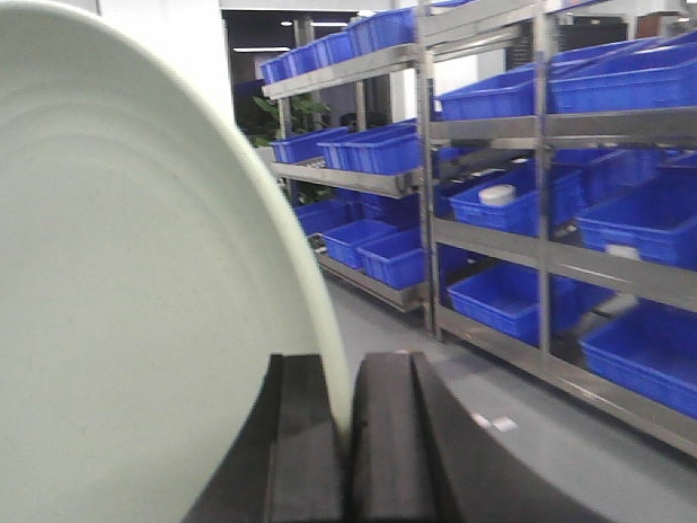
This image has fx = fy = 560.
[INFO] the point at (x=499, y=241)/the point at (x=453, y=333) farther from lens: The point at (x=453, y=333)
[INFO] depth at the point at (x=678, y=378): 1.6 meters
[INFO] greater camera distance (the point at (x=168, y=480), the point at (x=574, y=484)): The point at (x=574, y=484)
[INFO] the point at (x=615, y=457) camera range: 1.7 meters
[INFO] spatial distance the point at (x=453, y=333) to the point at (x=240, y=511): 2.4 meters
